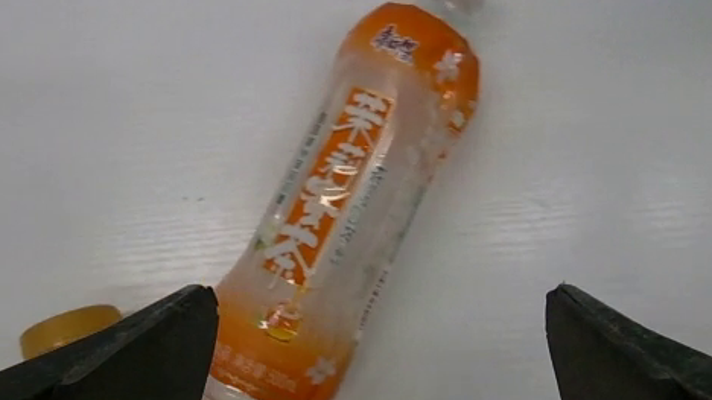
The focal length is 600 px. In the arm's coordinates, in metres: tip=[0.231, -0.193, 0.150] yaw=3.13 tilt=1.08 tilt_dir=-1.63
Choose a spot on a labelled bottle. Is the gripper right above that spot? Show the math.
Labelled bottle: pixel (297, 297)
Where the gripper would land: (371, 316)
Offset right in the picture ≈ -0.028 m
Offset up in the picture ≈ 0.007 m
Picture right, in the arm's axes = (cos(yaw), sin(yaw)) = (cos(3.13), sin(3.13)) = (-1.000, 0.012)
Picture up, in the arm's axes = (-sin(yaw), cos(yaw)) = (-0.012, -1.000)
Move = offset right × picture right + offset up × picture up = -0.028 × (-1.000, 0.012) + 0.007 × (-0.012, -1.000) = (0.028, -0.007) m
New position = tip + move = (0.231, -0.193) + (0.028, -0.007) = (0.259, -0.200) m
Distance to move = √(0.028² + (-0.007)²) = 0.029 m
Lined up (within 0.02 m)? 0.029 ≥ 0.02, so no
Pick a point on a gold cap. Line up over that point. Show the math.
Gold cap: pixel (67, 327)
Where the gripper would land: (371, 316)
Offset right in the picture ≈ -0.121 m
Offset up in the picture ≈ -0.004 m
Picture right, in the arm's axes = (cos(yaw), sin(yaw)) = (cos(3.13), sin(3.13)) = (-1.000, 0.012)
Picture up, in the arm's axes = (-sin(yaw), cos(yaw)) = (-0.012, -1.000)
Move = offset right × picture right + offset up × picture up = -0.121 × (-1.000, 0.012) + (-0.004) × (-0.012, -1.000) = (0.121, 0.003) m
New position = tip + move = (0.231, -0.193) + (0.121, 0.003) = (0.352, -0.190) m
Distance to move = √(0.121² + 0.003²) = 0.121 m
Already lined up (within 0.02 m)? 0.121 ≥ 0.02, so no
